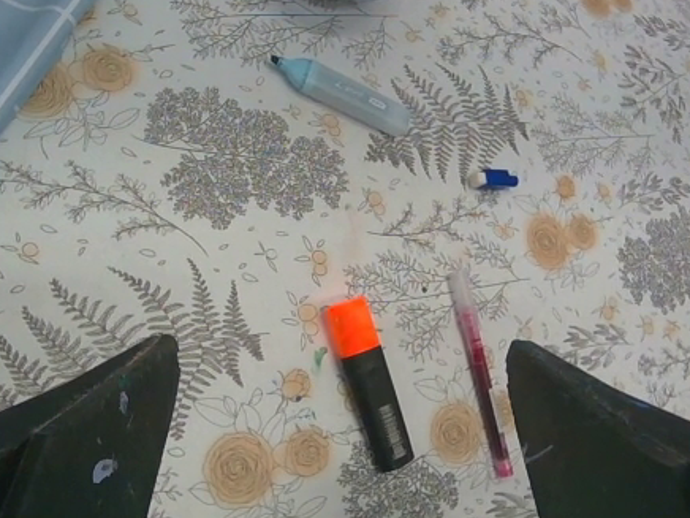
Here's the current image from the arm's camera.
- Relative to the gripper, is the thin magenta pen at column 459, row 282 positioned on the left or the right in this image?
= right
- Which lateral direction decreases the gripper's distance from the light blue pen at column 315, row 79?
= left
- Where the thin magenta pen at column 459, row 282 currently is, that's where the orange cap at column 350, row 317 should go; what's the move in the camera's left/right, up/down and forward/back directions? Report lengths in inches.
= 3.0 to the right, 0.8 up, 2.1 forward
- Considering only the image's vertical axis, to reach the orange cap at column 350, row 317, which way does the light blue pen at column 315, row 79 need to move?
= down
